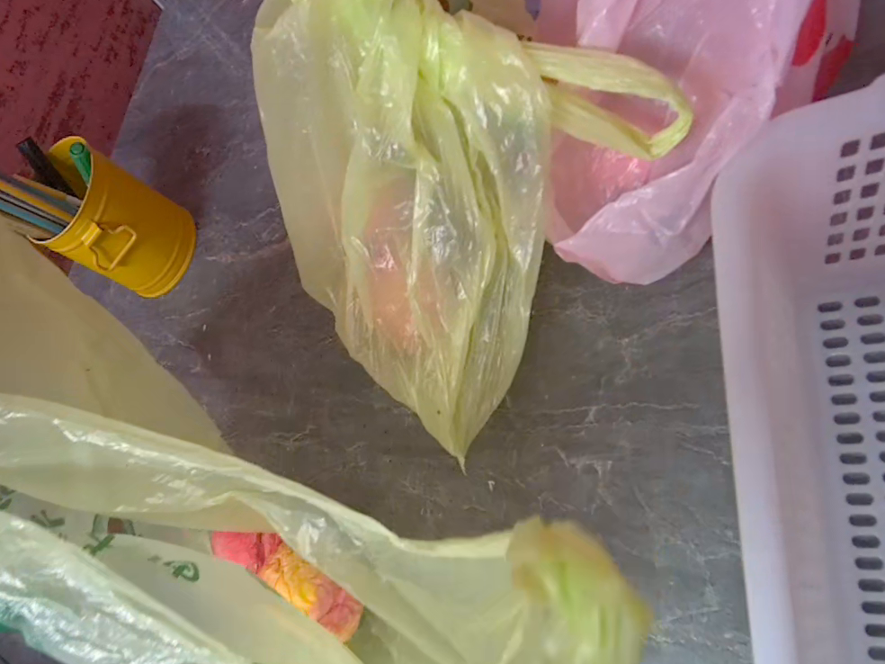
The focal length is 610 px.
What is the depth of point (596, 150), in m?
0.300
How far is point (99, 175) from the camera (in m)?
0.499
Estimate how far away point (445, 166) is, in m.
0.295
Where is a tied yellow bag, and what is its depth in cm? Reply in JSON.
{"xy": [410, 101], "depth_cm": 27.6}
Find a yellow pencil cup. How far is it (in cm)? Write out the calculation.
Location: (129, 236)
Opposite edges: (81, 263), (139, 179)
Size in the image = sqrt((139 - 81)^2 + (263 - 179)^2) = 102 px
True size ≈ 8.5 cm
Distance = focal length * true size / size in the image = 610 * 8.5 / 102 = 50.8 cm
